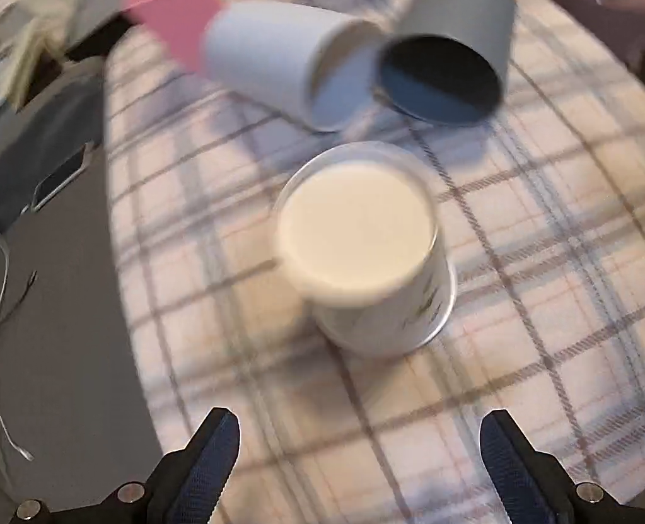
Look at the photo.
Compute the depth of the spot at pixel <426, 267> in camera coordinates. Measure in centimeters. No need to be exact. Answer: 11
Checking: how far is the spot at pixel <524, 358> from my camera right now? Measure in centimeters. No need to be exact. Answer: 16
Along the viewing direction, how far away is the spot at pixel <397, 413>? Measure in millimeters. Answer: 169
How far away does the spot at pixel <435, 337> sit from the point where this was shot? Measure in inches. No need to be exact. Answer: 7
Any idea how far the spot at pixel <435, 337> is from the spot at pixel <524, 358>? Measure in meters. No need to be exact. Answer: 0.05
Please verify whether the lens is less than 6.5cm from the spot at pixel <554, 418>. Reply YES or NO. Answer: NO
